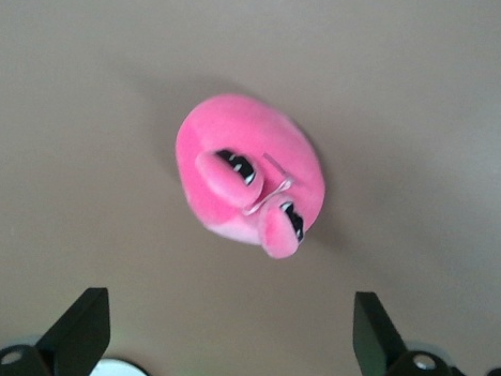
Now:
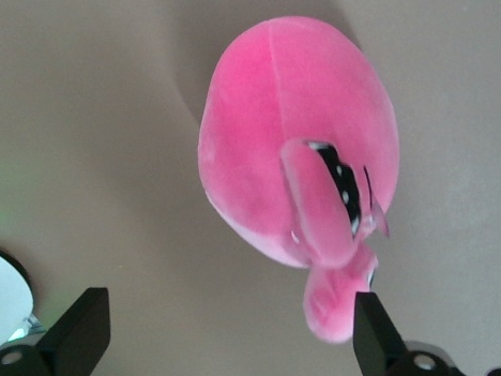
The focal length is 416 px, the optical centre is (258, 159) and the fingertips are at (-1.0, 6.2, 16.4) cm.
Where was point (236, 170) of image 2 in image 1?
[200, 193]
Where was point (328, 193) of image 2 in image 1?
[223, 168]
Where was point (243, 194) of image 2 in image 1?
[209, 204]
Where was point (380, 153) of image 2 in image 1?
[274, 143]
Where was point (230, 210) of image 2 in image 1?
[211, 220]
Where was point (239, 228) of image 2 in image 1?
[222, 229]
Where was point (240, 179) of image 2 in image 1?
[204, 196]
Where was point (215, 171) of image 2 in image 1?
[194, 202]
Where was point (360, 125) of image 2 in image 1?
[250, 133]
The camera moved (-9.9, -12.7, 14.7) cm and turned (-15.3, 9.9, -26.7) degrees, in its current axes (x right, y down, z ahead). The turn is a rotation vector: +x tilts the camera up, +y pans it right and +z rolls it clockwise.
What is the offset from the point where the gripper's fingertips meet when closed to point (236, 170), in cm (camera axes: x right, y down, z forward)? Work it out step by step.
In image 1: (200, 193)
Lens distortion: small
Without the rotation = (200, 193) rotated by (15.3, -9.9, 26.7) degrees = (141, 34)
Disparity in y = 34 - 170 = -136 px
Pixels from centre = 34 - 159 = -125 px
Depth = (focal length * move down - pixels from centre * move ahead) / disparity = (416 * (-12.7) - (-125) * 14.7) / (-136) = (-5283.2 - (-1837.5)) / (-136) = -3445.7 / (-136) = 25.3 cm
Right of the camera = (x - centre x) * depth / focal length = (236 - 258) * 25.3 / 416 = -1.3 cm
Down from the camera = (y - centre y) * depth / focal length = (170 - 159) * 25.3 / 416 = 0.7 cm
From the fingertips = (right, down, depth) - fingertips = (-1.3, 0.7, 25.3) - (-1.0, 6.2, 16.4) = (-0.3, -5.5, 8.9) cm
Between the fingers? no
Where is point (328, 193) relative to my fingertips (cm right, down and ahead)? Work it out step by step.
In image 1: (223, 168)
Lens distortion: small
Without the rotation = (223, 168) rotated by (15.3, -9.9, 26.7) degrees = (175, 22)
Disparity in y = 22 - 193 = -171 px
Pixels from centre = 22 - 159 = -137 px
Depth = (focal length * move down - pixels from centre * move ahead) / disparity = (416 * (-12.7) - (-137) * 14.7) / (-171) = (-5283.2 - (-2013.9)) / (-171) = -3269.3 / (-171) = 19.1 cm
Right of the camera = (x - centre x) * depth / focal length = (328 - 258) * 19.1 / 416 = 3.2 cm
Down from the camera = (y - centre y) * depth / focal length = (193 - 159) * 19.1 / 416 = 1.6 cm
From the fingertips = (right, down, depth) - fingertips = (3.2, 1.6, 19.1) - (-1.0, 6.2, 16.4) = (4.2, -4.6, 2.7) cm
Between the fingers? no
